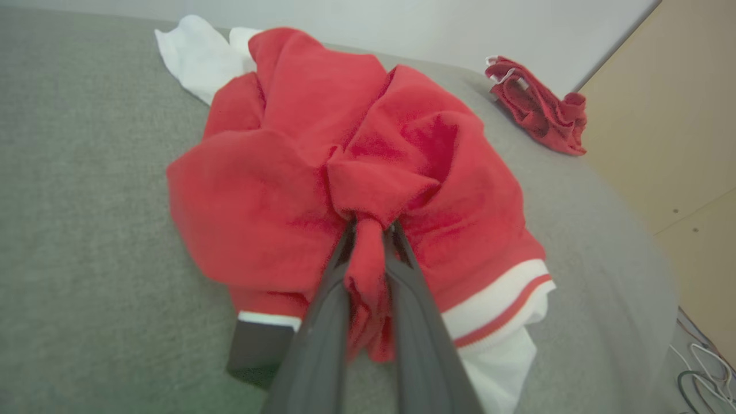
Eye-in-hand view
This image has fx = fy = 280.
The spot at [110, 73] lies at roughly 0.149 m from the camera.
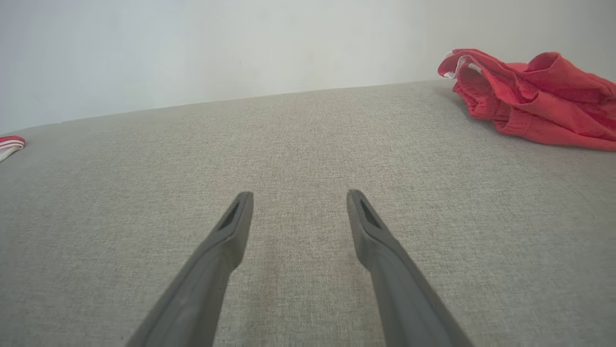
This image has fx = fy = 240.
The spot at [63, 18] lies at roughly 0.447 m from the camera.
